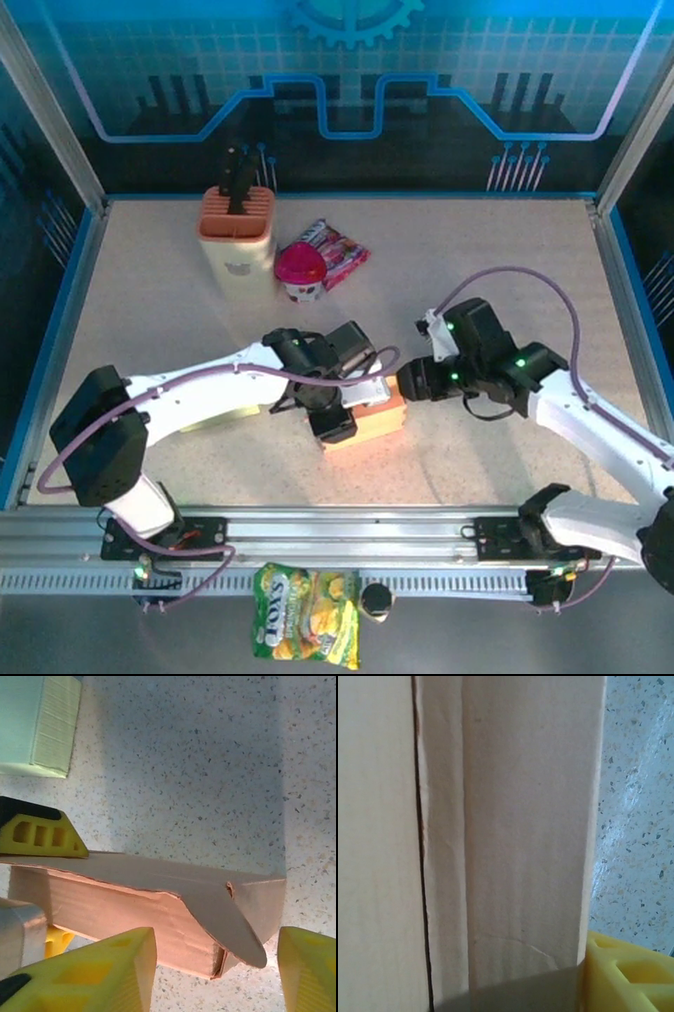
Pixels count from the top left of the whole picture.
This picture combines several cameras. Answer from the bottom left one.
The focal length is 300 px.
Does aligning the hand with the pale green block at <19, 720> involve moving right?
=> nope
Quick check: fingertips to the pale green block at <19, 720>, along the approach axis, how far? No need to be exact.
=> 0.24 meters
